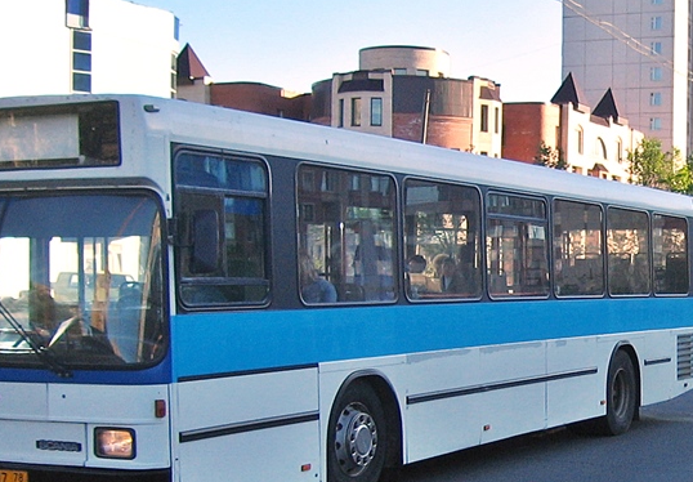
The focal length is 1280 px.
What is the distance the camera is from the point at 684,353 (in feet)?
52.9

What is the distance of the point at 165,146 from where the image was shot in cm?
796

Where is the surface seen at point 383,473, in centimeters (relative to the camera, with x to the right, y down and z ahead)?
(31, 191, 1066)

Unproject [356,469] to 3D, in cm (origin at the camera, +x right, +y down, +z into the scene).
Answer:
(8, 173, 980)

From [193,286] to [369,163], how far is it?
2341 mm

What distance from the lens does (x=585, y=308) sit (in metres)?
13.4

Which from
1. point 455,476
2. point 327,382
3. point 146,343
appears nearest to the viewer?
point 146,343

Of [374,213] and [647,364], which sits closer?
[374,213]

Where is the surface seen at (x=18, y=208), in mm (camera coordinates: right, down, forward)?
(-2046, -210, 8223)

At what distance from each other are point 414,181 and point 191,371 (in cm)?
324

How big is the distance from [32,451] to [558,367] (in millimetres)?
6295

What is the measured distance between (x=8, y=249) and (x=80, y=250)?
0.52 metres

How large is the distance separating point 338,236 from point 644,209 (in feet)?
20.8

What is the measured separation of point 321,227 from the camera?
942cm

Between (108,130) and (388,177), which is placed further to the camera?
(388,177)

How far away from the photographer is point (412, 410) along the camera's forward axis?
10.5m

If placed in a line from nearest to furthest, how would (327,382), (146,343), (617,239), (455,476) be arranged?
(146,343) < (327,382) < (455,476) < (617,239)

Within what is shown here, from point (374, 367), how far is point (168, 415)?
2.45 metres

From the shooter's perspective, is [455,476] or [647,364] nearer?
[455,476]

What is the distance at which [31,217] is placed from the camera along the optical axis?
8.17m

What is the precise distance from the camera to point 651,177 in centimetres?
4597

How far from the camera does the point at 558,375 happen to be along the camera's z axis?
42.3ft

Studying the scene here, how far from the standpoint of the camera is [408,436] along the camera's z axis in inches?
409
